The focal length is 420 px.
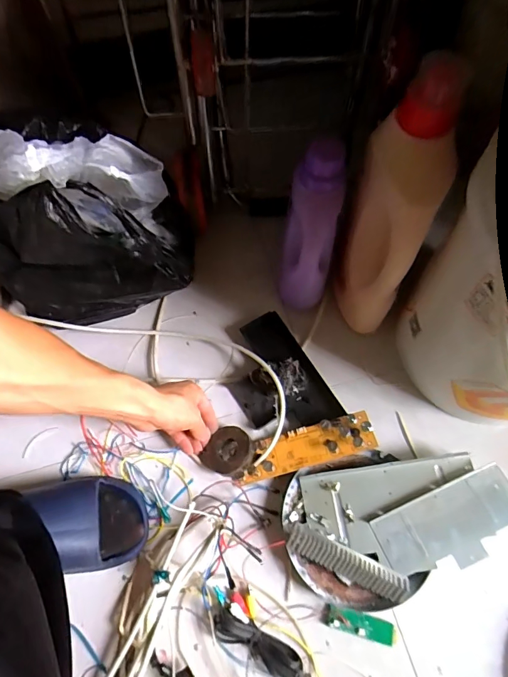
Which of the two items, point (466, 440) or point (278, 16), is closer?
point (466, 440)

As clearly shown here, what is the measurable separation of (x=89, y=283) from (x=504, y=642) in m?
0.732

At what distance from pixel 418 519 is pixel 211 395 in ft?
1.102

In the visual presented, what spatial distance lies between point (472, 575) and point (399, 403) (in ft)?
0.782

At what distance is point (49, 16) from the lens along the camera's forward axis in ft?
1.991

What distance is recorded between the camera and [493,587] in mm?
535

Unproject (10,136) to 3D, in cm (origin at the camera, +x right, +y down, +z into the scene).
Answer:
(-30.5, -25.2, 52.2)

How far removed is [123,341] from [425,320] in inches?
18.11

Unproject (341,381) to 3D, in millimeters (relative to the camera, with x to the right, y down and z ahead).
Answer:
(140, 69, 666)

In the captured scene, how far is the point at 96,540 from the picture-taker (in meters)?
0.512

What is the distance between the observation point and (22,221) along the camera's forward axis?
0.516m

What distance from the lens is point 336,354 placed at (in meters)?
0.706

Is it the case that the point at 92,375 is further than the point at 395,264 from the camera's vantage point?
No

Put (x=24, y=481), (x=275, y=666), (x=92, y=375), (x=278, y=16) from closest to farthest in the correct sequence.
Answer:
1. (x=92, y=375)
2. (x=275, y=666)
3. (x=24, y=481)
4. (x=278, y=16)

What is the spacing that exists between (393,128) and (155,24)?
0.652 meters

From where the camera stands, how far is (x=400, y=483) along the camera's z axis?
569 millimetres

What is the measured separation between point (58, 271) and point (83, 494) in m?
0.320

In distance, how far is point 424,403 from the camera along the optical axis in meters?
0.643

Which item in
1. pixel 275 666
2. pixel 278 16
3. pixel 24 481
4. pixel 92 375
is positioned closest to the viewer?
pixel 92 375

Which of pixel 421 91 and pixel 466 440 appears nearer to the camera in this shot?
pixel 421 91

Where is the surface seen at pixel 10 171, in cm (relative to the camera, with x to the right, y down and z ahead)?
(-23.7, -16.3, 40.7)

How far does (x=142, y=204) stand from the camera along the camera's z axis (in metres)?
0.631

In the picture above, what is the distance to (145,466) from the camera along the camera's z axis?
1.974 feet
